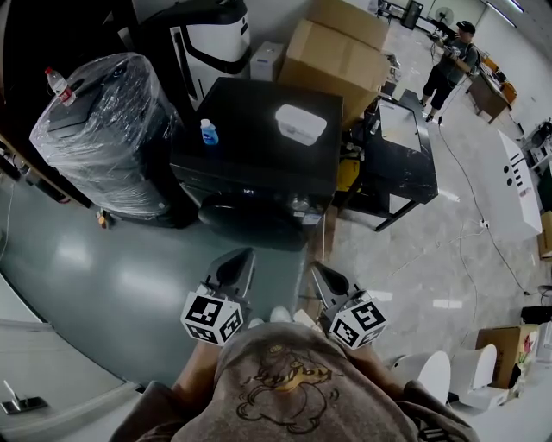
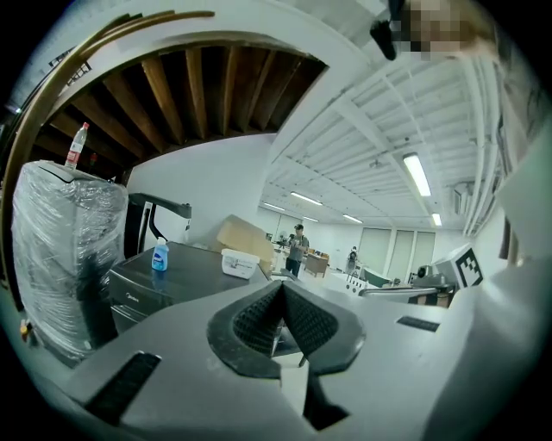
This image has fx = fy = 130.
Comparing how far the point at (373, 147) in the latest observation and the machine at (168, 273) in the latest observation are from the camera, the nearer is the machine at (168, 273) in the latest observation.
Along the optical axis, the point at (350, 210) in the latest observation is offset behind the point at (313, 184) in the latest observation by 0.91 meters.
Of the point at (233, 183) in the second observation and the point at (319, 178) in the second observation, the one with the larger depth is the point at (319, 178) in the second observation.
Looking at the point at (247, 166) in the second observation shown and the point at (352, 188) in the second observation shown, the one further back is the point at (352, 188) in the second observation shown.
